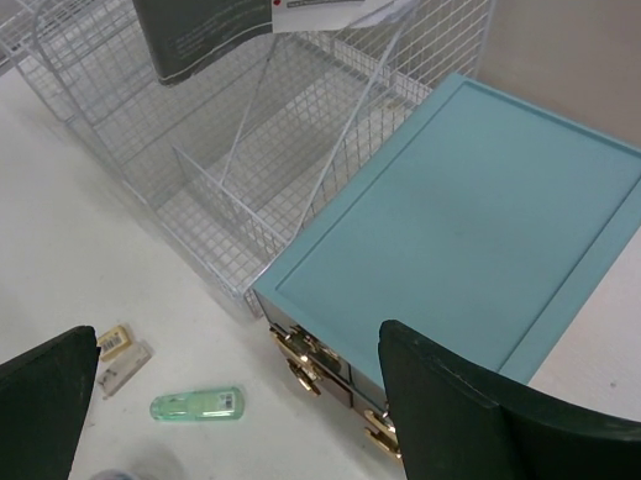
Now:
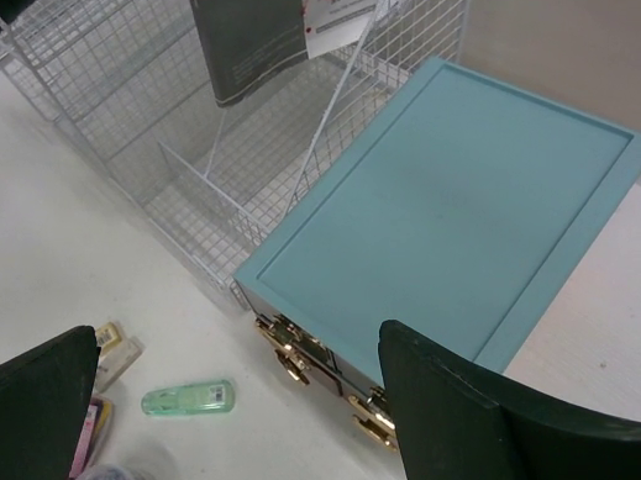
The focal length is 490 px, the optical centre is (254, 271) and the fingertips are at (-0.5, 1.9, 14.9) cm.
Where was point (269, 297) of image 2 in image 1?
[287, 308]
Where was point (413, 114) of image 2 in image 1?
[434, 129]
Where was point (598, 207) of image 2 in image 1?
[619, 230]
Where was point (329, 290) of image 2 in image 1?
[346, 302]
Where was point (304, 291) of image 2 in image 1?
[322, 303]
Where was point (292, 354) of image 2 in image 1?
[306, 365]
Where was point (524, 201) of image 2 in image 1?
[544, 221]
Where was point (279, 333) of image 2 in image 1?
[295, 344]
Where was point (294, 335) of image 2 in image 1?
[310, 346]
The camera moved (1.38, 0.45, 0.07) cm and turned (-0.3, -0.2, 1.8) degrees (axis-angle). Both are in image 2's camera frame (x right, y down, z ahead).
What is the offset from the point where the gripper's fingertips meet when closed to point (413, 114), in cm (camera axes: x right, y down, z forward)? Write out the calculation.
Same point in image 1: (434, 129)
Lens distortion: small
With the camera's turn undone = (434, 129) rotated by (0.3, 0.2, -1.8) degrees = (432, 120)
Shift in x = 432 − 413 = 19 px
Pixels from centre = 432 − 254 = 178 px
Depth = (focal length × move right − pixels from centre × move ahead) / shift = (490 × 1.38 − 178 × 0.07) / 19 = (676.2 − 12.46) / 19 = 663.74 / 19 = 34.9 cm
Right of the camera = (x − centre x) × depth / focal length = (413 − 254) × 34.9 / 490 = 11.3 cm
Down from the camera = (y − centre y) × depth / focal length = (114 − 271) × 34.9 / 490 = -11.2 cm
Offset = (right, down, depth) − fingertips = (11.3, -11.2, 34.9) − (-0.5, 1.9, 14.9) = (11.8, -13.1, 20.0) cm
Between the fingers? no
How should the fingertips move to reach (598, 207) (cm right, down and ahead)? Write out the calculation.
Same point in image 1: (619, 230)
Lens distortion: too large to triangulate
Estimated depth ≈ 28.7 cm
Right of the camera ≈ 20.5 cm
Down from the camera ≈ -3.8 cm
Offset = (right, down, depth) − fingertips = (20.5, -3.8, 28.7) − (-0.5, 1.9, 14.9) = (21.0, -5.7, 13.8) cm
Between the fingers? no
